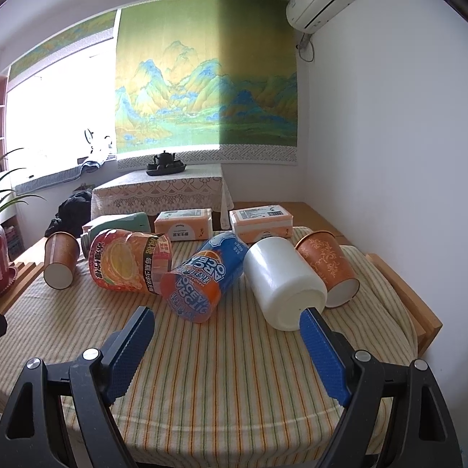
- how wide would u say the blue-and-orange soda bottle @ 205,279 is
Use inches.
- 2.2 in
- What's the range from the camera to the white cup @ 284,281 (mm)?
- It's about 206 mm away.
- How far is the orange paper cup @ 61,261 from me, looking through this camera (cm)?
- 27.4 cm from the camera.
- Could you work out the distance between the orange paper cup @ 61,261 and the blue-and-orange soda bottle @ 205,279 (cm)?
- Close to 23.8 cm.
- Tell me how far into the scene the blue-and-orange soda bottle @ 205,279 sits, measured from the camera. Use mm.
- I'd say 228 mm.
